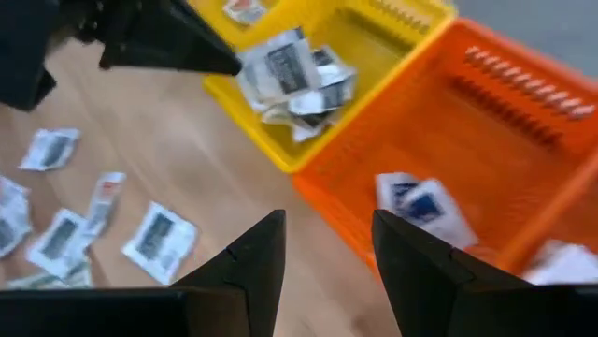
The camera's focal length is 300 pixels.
If a hook dragged the orange tray at <480, 121> horizontally until it reached the nearer side edge of the picture, would it move right or left?
Answer:
Right.
Moving the white packet at <159, 247> which way, left or right, would make it less off-centre in the picture?
Answer:
Right.
In a horizontally flipped copy of this photo, is the small packet at <54, 253> to the right or left of the white packet at <159, 247>?
Answer:
Right.
Which half of the photo should I crop off to keep the small packet at <54, 253>, left or right?
Answer:
Right.
